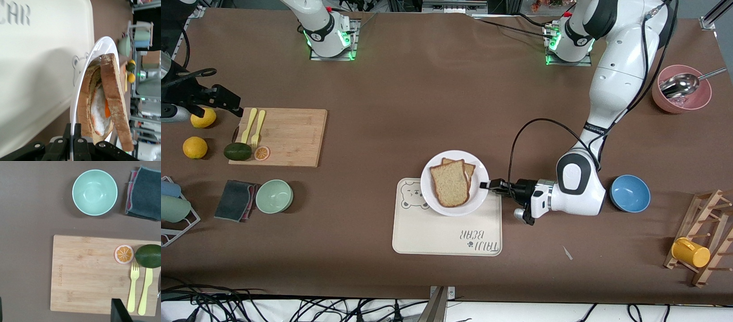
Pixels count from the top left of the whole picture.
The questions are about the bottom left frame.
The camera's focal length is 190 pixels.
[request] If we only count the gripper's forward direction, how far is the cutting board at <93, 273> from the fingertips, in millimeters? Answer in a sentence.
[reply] The gripper's remaining advance to be level with the cutting board at <93, 273> is 386 mm.
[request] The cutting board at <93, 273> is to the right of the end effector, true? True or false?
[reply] true
